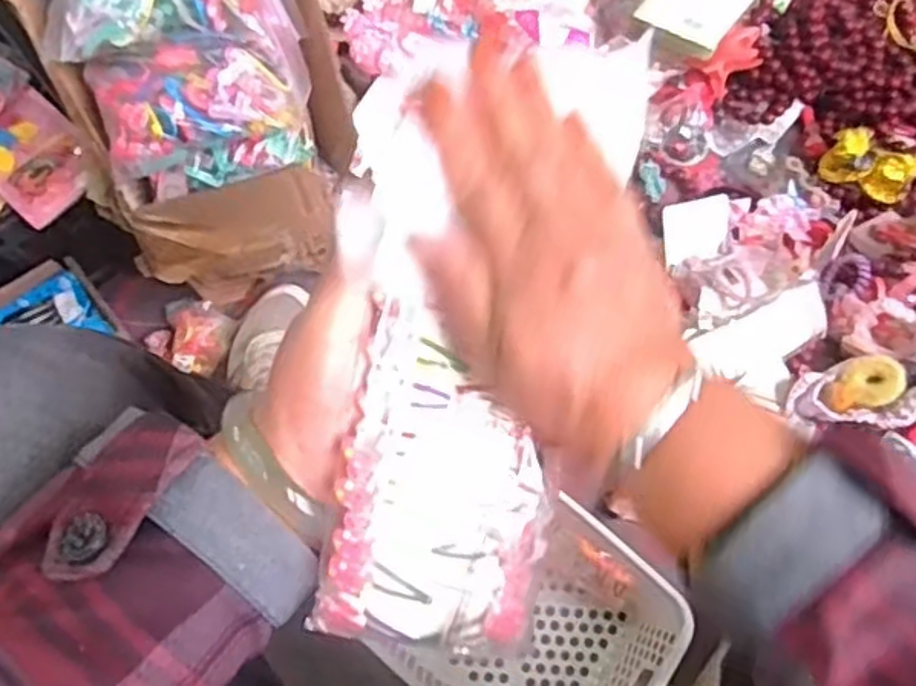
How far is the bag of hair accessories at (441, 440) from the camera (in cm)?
32.7
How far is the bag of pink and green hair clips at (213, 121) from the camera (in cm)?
60.7
